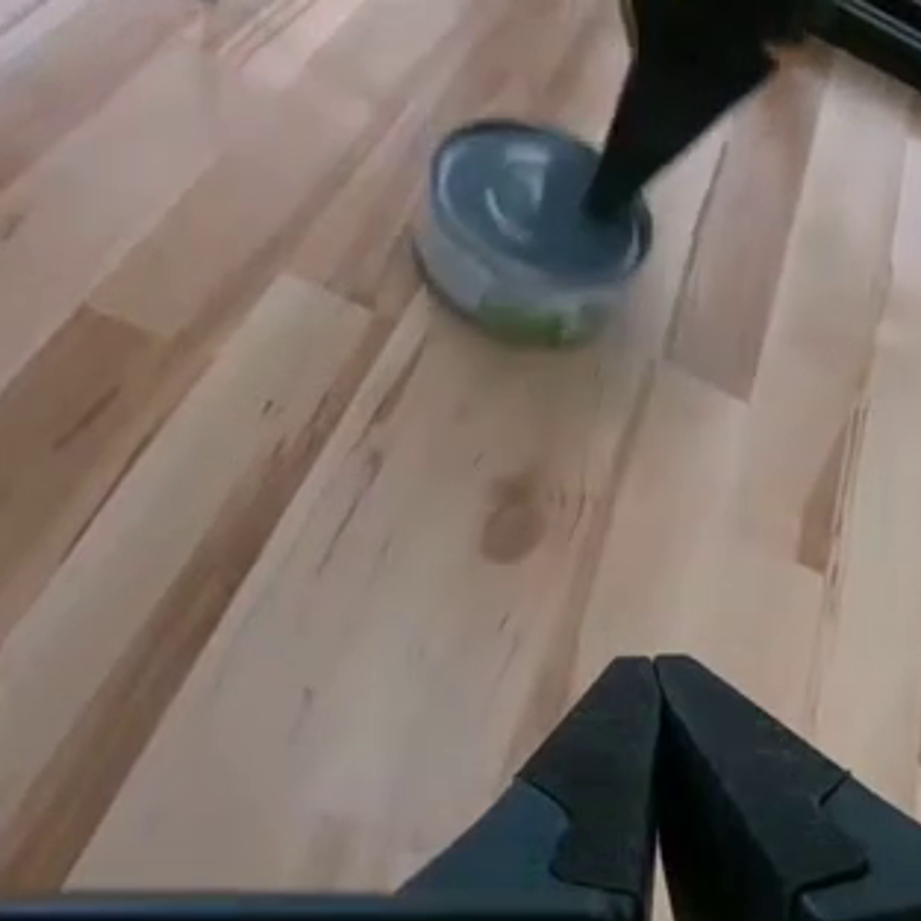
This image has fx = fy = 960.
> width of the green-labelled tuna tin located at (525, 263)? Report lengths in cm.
7.9 centimeters
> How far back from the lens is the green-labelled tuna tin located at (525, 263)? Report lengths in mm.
339 millimeters
